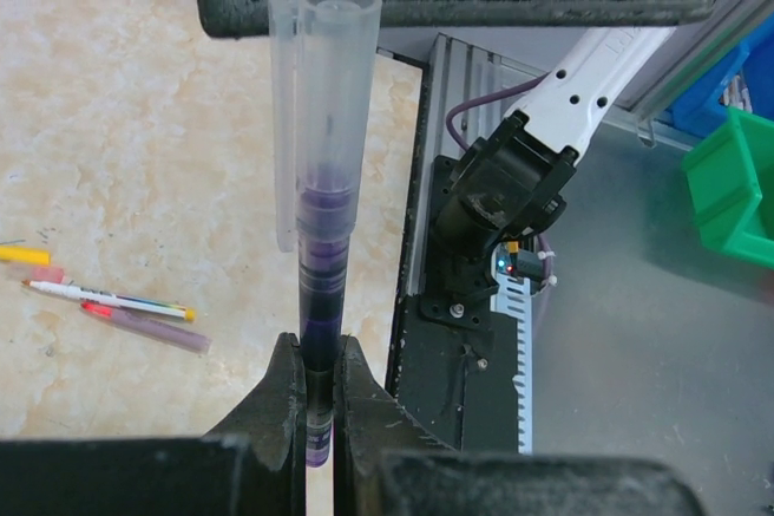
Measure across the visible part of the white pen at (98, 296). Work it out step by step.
Physical size ≈ 13.7 cm
Opposite edges: (22, 282), (195, 315)
Size in the image = √((195 − 22)² + (315 − 282)²) = 176 px
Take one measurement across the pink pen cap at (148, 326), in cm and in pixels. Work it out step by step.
Physical size ≈ 10.4 cm
Opposite edges: (81, 304), (208, 347)
Size in the image = √((208 − 81)² + (347 − 304)²) = 134 px
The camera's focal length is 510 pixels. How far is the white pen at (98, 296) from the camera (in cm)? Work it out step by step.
Depth = focal length × physical size ÷ size in the image = 510 × 13.7 ÷ 176 = 39.7 cm
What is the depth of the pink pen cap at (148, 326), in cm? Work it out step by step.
Depth = focal length × physical size ÷ size in the image = 510 × 10.4 ÷ 134 = 39.6 cm
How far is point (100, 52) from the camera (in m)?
0.52
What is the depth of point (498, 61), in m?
0.67
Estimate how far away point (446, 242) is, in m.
0.49
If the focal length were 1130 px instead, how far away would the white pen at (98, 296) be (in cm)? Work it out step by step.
Depth = focal length × physical size ÷ size in the image = 1130 × 13.7 ÷ 176 = 88.0 cm
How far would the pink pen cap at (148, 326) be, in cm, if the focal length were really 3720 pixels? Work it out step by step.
Depth = focal length × physical size ÷ size in the image = 3720 × 10.4 ÷ 134 = 288.7 cm
